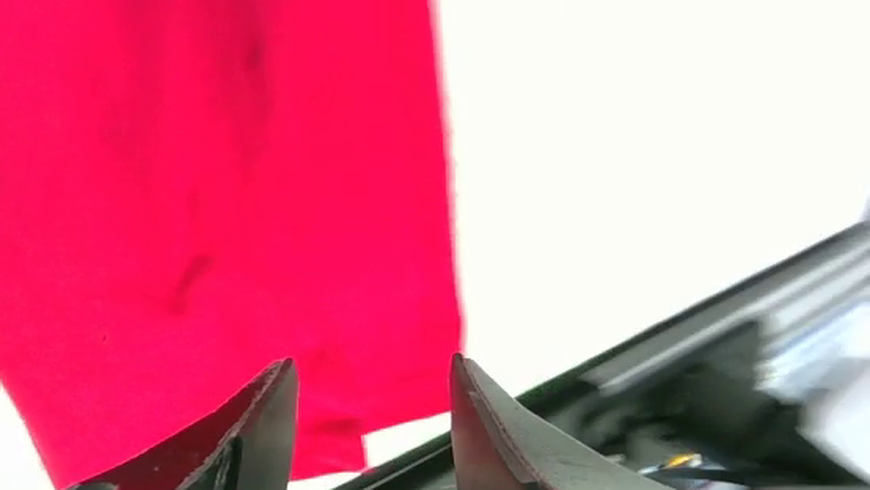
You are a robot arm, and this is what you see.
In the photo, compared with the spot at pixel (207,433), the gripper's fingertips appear higher.
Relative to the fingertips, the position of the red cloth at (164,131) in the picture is higher.
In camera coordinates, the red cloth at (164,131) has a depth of 22.4 cm.
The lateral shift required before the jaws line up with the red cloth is 7.6 cm to the left.
